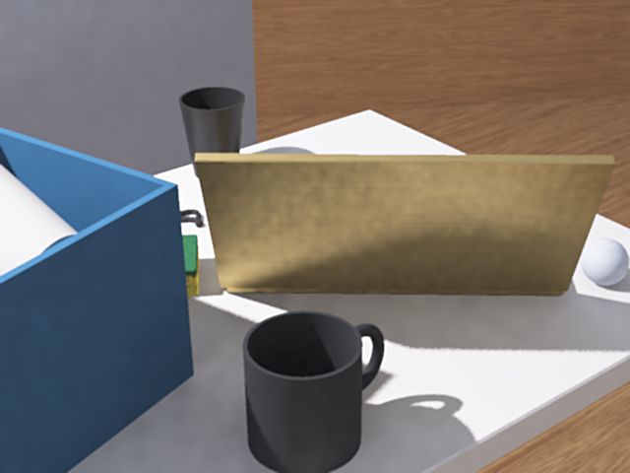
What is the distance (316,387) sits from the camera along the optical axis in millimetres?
683

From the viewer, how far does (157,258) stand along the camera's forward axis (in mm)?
746

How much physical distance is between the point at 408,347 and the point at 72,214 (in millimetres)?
295

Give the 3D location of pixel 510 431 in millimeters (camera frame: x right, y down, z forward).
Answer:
(147, 146, 771)

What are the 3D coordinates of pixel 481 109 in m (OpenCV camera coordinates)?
(0.603, -0.457, 3.710)

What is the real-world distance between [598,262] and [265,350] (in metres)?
0.337

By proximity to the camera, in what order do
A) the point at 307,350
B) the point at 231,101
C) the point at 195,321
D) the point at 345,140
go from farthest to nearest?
the point at 345,140 → the point at 231,101 → the point at 195,321 → the point at 307,350

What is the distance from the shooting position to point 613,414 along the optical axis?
2.194 meters

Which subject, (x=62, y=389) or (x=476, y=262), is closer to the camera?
(x=62, y=389)

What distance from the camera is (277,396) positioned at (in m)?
0.690

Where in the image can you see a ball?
(604, 261)

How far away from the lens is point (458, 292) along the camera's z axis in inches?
36.30

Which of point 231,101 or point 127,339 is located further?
point 231,101

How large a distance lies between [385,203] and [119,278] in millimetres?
219

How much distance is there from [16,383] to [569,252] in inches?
18.12

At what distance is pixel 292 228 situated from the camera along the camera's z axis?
0.840m

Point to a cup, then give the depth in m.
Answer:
[213, 122], 1.091 m

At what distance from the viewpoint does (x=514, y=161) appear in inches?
29.84

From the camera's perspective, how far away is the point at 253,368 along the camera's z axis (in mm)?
695
